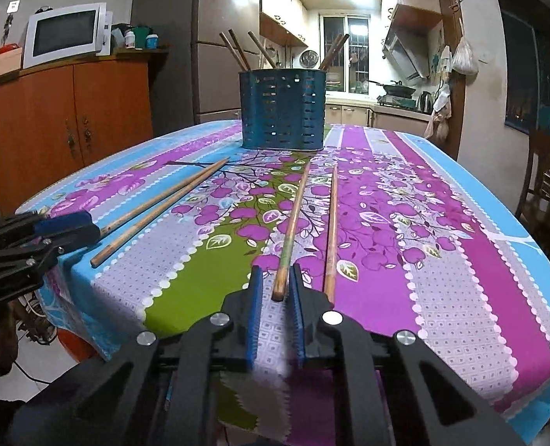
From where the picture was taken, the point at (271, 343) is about 4 inches away.
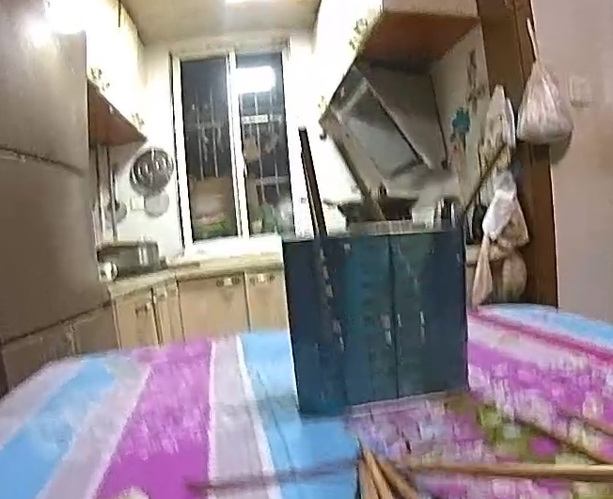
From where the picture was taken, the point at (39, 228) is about 43 inches away.
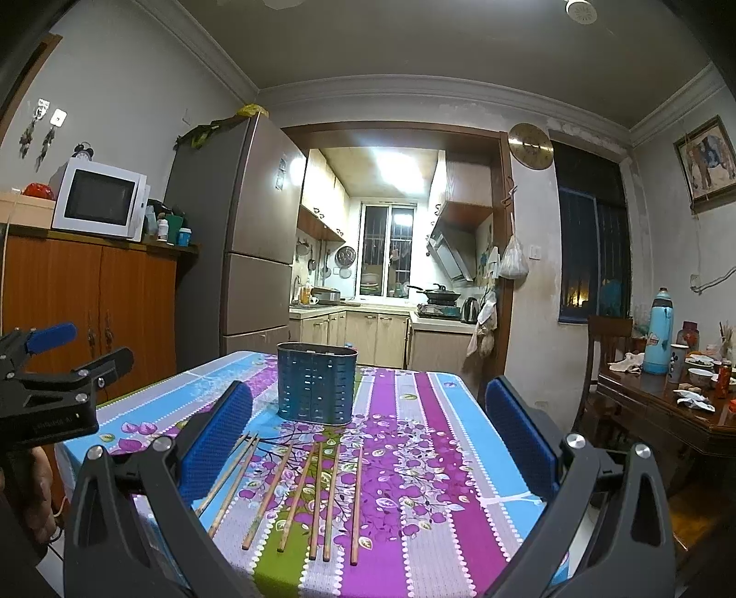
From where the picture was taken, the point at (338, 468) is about 14 inches away.
